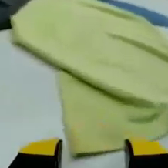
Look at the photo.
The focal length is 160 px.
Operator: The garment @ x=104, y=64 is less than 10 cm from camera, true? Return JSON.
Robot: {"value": false}
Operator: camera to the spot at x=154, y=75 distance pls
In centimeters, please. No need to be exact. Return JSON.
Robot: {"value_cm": 24}
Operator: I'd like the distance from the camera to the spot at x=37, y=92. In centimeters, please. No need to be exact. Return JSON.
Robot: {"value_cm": 17}
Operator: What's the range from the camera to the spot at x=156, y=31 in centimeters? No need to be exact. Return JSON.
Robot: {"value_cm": 35}
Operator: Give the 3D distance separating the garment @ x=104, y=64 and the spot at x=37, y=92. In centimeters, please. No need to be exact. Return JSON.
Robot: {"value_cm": 10}
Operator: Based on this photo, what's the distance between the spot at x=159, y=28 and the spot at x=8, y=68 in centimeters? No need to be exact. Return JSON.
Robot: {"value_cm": 42}
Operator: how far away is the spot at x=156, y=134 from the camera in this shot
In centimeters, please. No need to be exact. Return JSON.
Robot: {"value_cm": 17}
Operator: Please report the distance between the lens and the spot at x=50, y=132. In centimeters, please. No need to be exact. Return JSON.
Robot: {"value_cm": 14}
